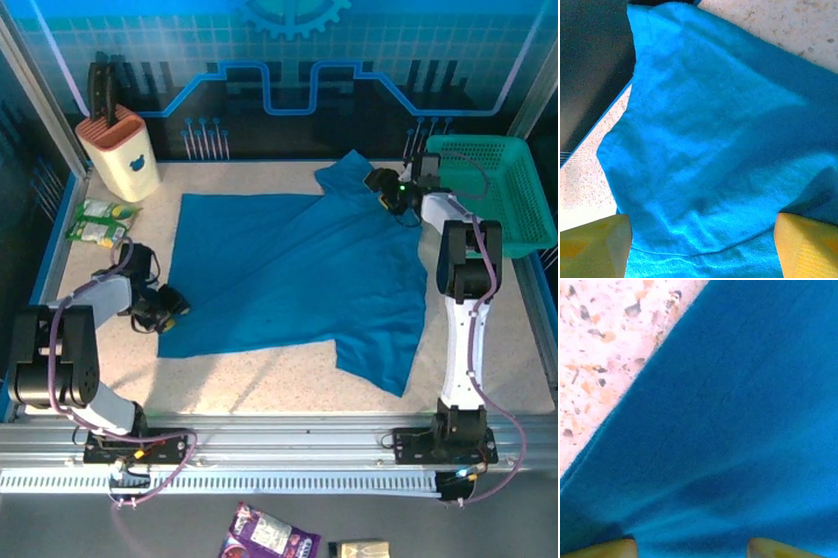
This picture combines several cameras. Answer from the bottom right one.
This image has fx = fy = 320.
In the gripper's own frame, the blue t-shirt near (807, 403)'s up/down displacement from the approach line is 42 mm up.
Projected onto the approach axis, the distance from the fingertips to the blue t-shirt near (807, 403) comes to 13 mm.
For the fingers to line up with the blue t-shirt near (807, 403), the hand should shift 31 mm right.
